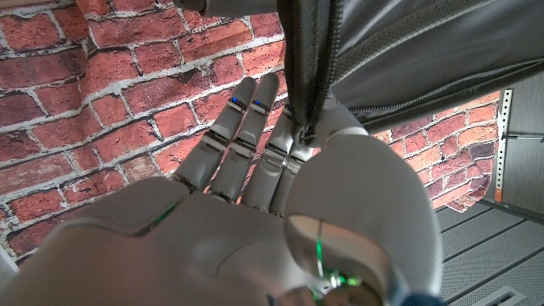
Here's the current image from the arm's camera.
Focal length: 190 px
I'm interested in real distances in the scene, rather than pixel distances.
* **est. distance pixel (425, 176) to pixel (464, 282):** 1009 mm.
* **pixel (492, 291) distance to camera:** 1124 mm.
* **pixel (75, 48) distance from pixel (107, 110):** 164 mm.
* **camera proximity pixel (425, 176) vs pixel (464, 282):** Pixel (425, 176).
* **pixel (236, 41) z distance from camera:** 493 mm.
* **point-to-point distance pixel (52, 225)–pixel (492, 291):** 2063 mm.
